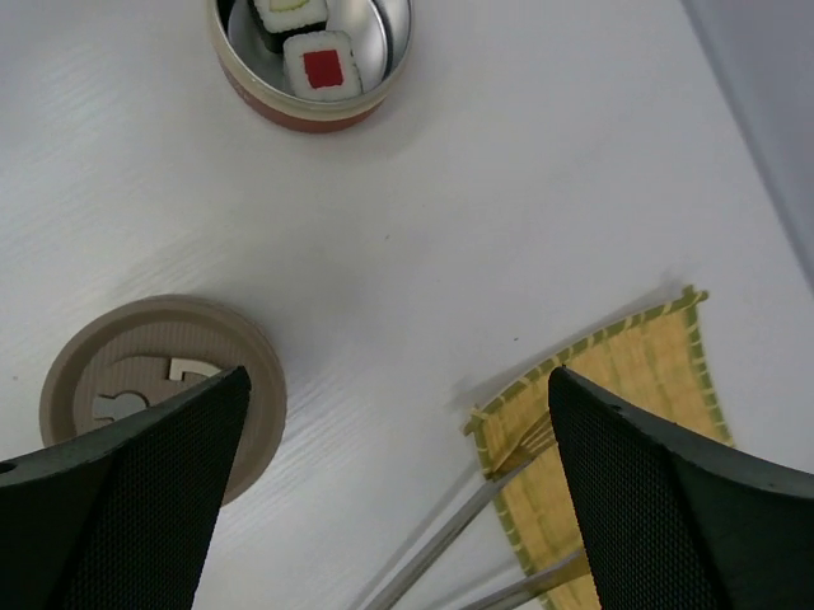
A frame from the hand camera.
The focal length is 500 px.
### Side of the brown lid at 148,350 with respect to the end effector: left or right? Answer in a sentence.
Relative to my fingers, the brown lid at 148,350 is on my left.

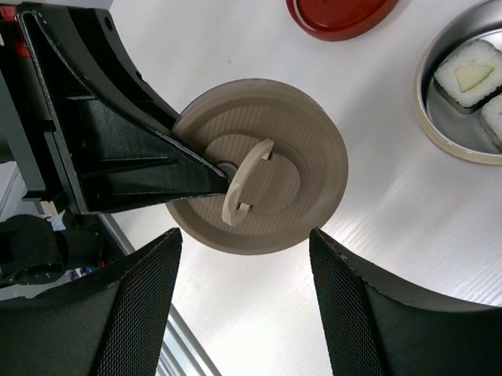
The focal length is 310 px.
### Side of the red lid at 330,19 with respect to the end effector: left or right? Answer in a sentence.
Relative to my fingers, the red lid at 330,19 is on my right.

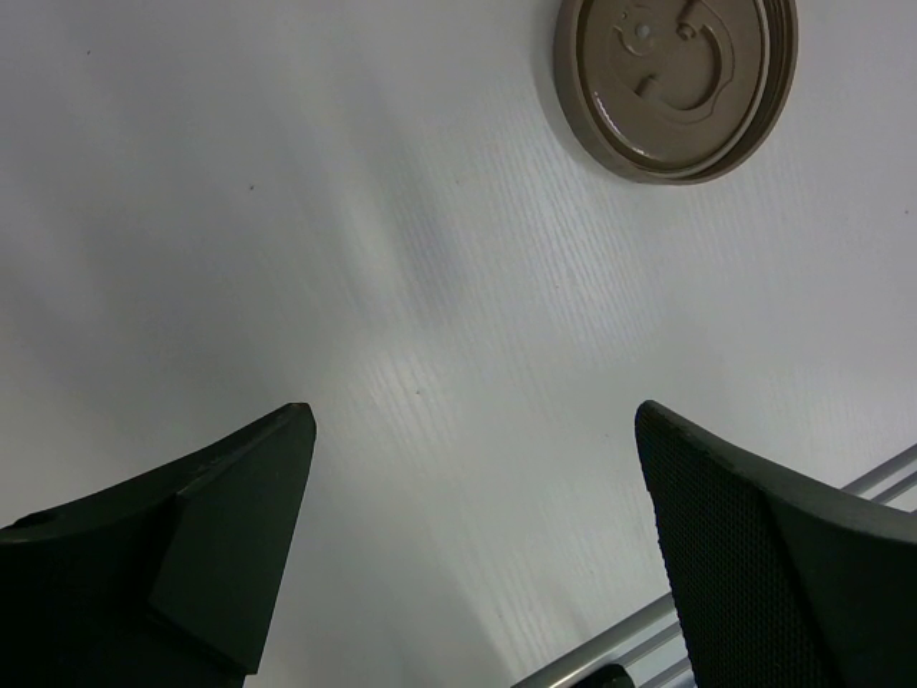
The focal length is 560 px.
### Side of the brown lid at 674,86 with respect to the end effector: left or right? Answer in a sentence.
Relative to my fingers, the brown lid at 674,86 is on my right.

